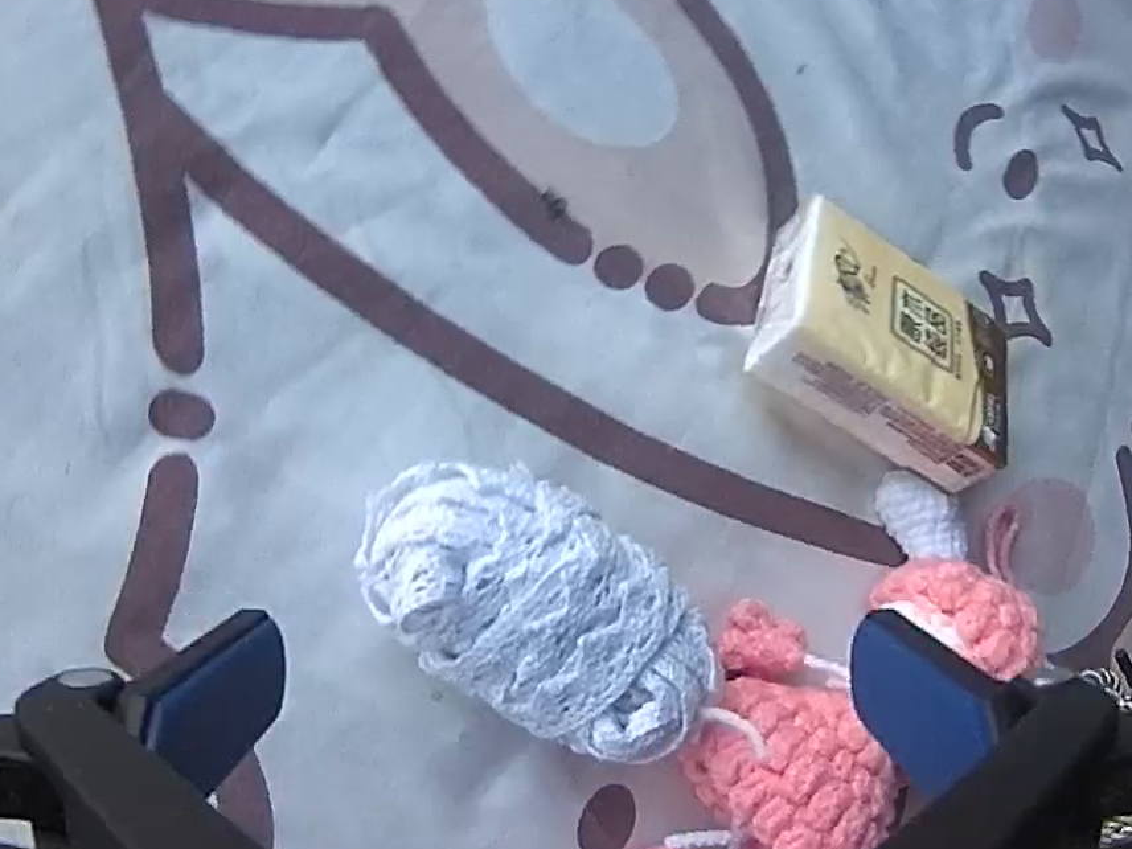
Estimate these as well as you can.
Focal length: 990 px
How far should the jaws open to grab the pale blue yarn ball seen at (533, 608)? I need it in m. It's about 0.047 m across.
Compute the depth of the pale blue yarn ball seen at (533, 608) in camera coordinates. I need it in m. I'd estimate 0.193 m.
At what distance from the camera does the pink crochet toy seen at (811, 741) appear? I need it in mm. Roughly 210 mm from the viewpoint.
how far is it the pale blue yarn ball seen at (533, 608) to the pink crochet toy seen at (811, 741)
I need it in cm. About 7.4 cm apart.
